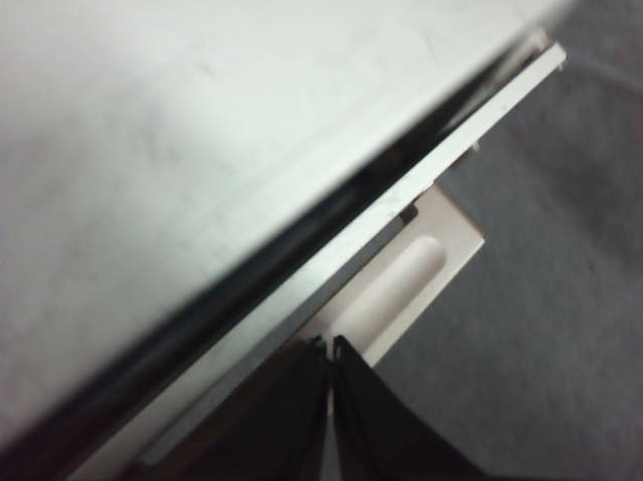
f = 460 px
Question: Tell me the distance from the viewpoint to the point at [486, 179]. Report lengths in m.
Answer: approx. 0.391 m

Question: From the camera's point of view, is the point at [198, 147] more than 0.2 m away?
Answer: no

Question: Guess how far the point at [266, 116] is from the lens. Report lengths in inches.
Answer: approx. 5.1 in

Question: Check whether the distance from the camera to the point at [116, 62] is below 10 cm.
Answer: no

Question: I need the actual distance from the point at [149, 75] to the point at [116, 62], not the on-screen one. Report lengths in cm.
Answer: approx. 0.9 cm

